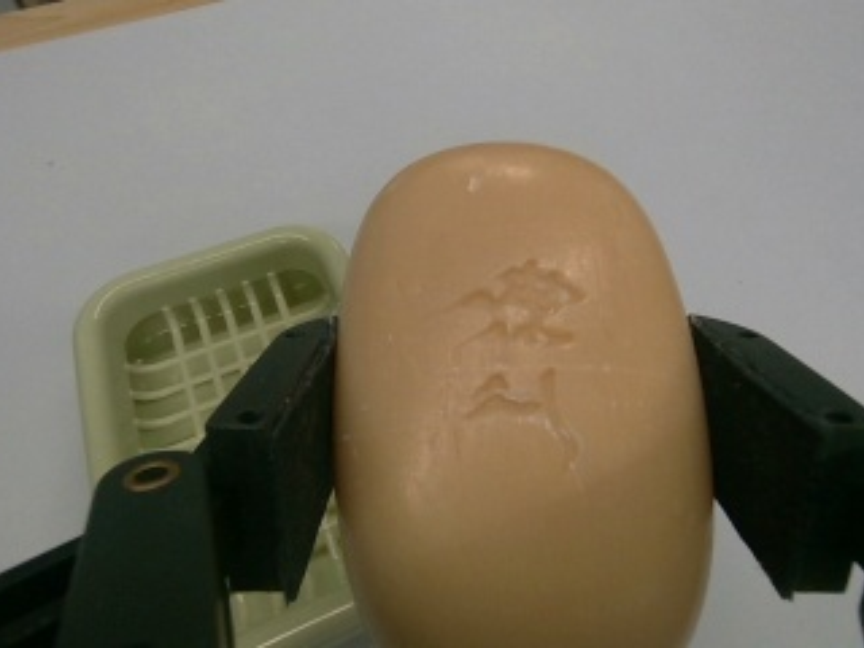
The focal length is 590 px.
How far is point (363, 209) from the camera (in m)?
0.242
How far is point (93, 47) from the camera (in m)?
0.291
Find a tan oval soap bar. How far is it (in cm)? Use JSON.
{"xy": [525, 490], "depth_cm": 7.2}
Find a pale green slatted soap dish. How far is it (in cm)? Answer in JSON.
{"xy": [179, 325], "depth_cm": 19.2}
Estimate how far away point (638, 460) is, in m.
0.075
